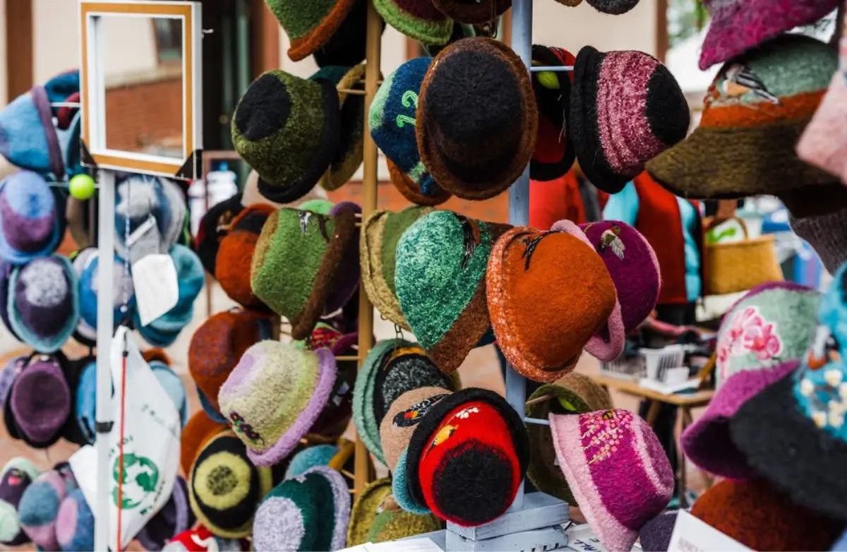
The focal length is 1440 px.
Tell me if the knitted cap at (753, 123) would slide into a 2 ft opening without touching the sides. Return a boolean.
true
Exceeds 2 ft in width: the orange felt hat at (545, 300)? Return a boolean.
false
Quick one: depth of the knitted cap at (753, 123) in feet? Roughly is fine. Reply in plain English.
The camera is 6 ft from the knitted cap at (753, 123).
narrower than 2 ft, the brown felt hat at (477, 118)? Return a boolean.
true
